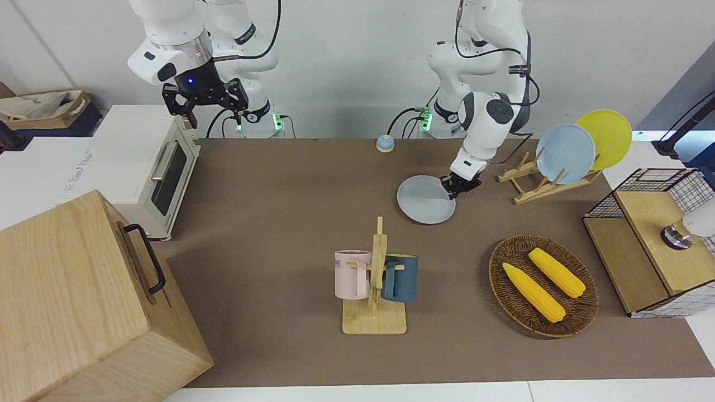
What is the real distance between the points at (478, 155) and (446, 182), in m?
0.159
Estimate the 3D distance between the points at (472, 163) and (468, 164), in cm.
1.1
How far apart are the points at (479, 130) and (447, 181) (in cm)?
21.8
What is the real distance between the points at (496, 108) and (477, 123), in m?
0.055
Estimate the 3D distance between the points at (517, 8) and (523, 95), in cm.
20.5
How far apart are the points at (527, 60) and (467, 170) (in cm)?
31.5
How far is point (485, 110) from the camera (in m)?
0.815
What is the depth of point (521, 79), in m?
0.881
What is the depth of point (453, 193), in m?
1.063
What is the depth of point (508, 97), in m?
0.894
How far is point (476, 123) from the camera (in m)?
0.841
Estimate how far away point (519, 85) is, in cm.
88.8
